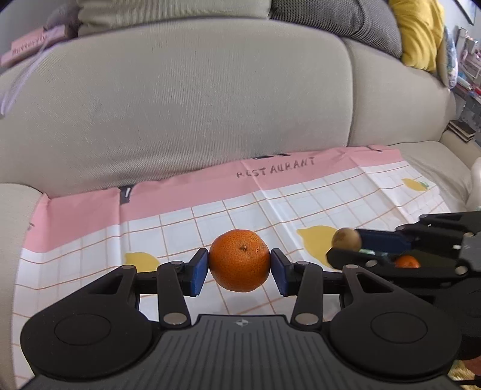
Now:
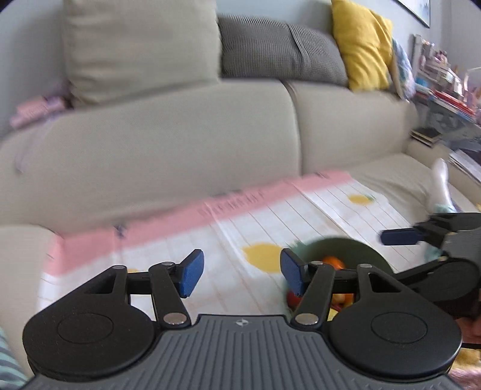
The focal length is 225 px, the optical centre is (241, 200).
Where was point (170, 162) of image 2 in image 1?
[202, 106]
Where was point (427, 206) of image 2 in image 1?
[466, 205]
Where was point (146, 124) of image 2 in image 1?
[175, 55]
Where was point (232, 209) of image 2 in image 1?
[279, 176]
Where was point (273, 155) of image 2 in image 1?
[325, 117]
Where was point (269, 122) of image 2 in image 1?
[326, 77]
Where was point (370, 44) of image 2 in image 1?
[425, 22]
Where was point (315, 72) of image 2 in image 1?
[373, 35]
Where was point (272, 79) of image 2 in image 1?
[330, 33]
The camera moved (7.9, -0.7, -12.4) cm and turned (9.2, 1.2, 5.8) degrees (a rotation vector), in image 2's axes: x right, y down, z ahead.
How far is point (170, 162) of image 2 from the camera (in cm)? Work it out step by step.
In image 1: (202, 106)
Lens distortion: too large to triangulate
Estimated depth ≈ 51.6 cm
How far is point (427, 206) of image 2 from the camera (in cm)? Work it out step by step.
In image 1: (466, 205)
Lens distortion: too large to triangulate
Estimated depth ≈ 55.1 cm
